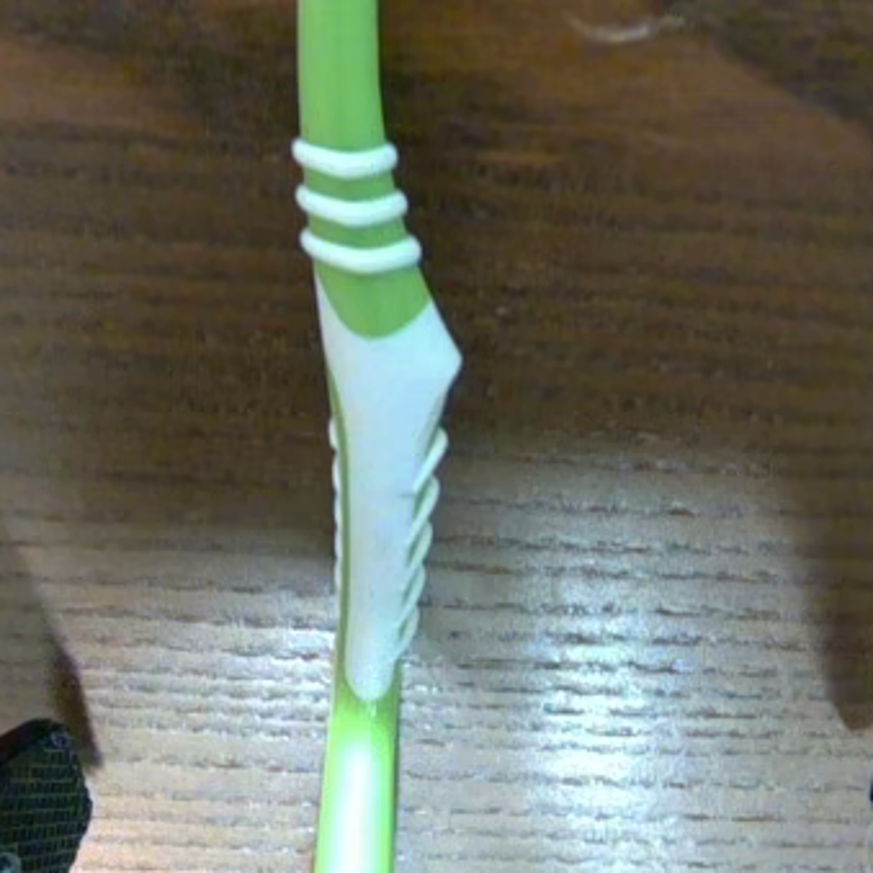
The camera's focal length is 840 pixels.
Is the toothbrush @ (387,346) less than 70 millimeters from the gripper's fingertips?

yes

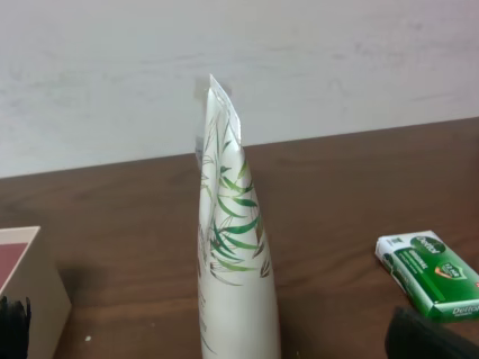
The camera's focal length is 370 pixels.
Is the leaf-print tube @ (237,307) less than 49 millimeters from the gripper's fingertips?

no

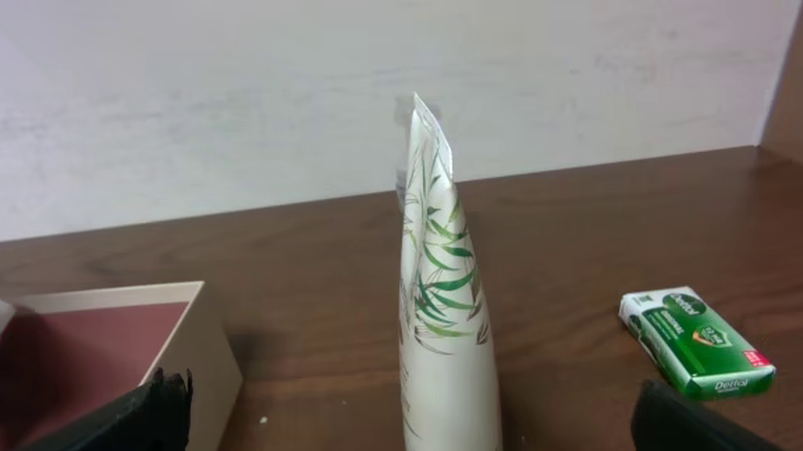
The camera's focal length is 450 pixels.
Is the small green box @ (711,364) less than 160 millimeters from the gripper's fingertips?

no

